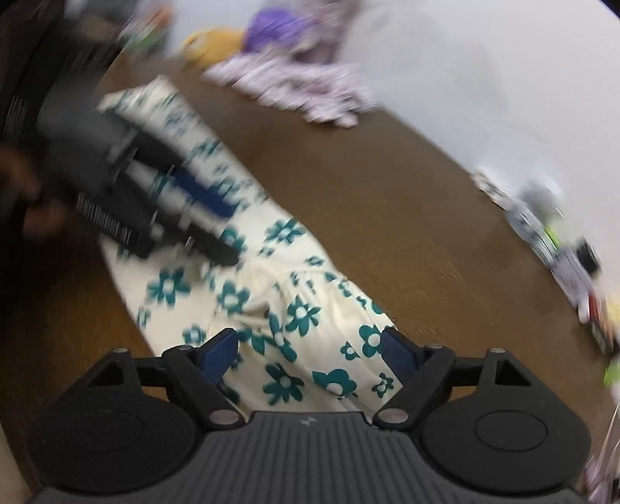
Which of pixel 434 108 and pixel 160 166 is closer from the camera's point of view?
pixel 160 166

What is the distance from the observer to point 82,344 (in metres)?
0.15

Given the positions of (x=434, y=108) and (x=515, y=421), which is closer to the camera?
(x=515, y=421)

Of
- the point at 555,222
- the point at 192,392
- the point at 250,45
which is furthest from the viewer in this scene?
the point at 250,45

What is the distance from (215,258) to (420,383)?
0.464 feet

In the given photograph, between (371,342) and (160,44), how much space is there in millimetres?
2095

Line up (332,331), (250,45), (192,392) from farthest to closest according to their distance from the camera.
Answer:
(250,45) → (332,331) → (192,392)

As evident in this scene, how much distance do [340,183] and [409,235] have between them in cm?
10.7

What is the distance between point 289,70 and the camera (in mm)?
481

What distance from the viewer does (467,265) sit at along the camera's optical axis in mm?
340

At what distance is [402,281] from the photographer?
0.937 feet

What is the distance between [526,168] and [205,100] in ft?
2.07

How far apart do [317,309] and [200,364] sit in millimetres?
111

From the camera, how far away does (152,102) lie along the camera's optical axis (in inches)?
13.33

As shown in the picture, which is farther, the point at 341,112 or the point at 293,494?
the point at 341,112

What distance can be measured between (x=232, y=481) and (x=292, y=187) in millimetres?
311

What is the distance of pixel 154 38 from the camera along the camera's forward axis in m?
1.20

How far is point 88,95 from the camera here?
0.13m

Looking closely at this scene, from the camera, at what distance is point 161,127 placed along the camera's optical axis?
30.8 centimetres

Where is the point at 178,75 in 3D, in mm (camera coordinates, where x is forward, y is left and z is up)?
(457, 270, 384)

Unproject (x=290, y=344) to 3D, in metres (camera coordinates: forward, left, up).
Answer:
(0.173, 0.012, -0.050)

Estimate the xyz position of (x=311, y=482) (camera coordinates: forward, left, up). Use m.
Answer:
(0.038, 0.000, -0.037)

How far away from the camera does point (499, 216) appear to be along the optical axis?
47.2cm
